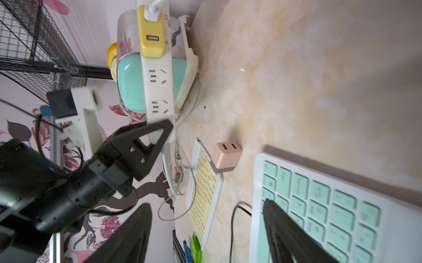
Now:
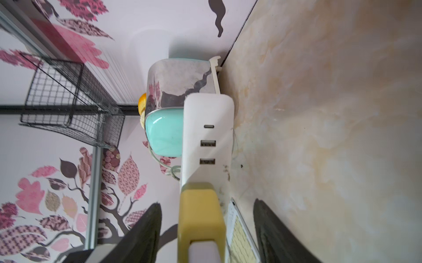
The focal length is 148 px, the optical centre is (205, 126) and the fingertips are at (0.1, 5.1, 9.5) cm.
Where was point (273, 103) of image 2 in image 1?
[227, 46]
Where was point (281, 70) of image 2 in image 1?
[232, 19]
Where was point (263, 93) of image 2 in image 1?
[221, 41]
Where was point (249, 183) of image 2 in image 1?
[210, 118]
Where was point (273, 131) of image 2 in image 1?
[227, 68]
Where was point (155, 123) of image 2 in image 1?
[127, 68]
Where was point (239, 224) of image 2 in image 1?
[202, 153]
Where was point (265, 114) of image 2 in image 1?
[221, 57]
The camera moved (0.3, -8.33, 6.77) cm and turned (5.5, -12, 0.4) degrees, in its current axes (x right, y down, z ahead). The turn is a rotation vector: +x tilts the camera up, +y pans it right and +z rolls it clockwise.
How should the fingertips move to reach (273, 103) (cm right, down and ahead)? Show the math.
Same point in image 1: (227, 46)
Lens distortion: small, but non-square pixels can throw off triangulation
Depth ~ 20.6 cm
Right of the camera ~ 9.5 cm
Down from the camera ~ -2.9 cm
From the fingertips = (right, down, depth) - fingertips = (9.5, -2.9, 20.6) - (0.1, 5.1, 9.5) = (9.4, -8.0, 11.1) cm
Would the fingertips close on that exact spot? no
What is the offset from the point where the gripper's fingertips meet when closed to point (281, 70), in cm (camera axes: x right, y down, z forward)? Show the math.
Same point in image 1: (232, 19)
Lens distortion: small, but non-square pixels can throw off triangulation
Depth ~ 19.3 cm
Right of the camera ~ 9.9 cm
Down from the camera ~ -6.9 cm
From the fingertips = (right, down, depth) - fingertips = (9.9, -6.9, 19.3) - (0.1, 5.1, 9.5) = (9.8, -12.0, 9.8) cm
Would the fingertips close on that exact spot? no
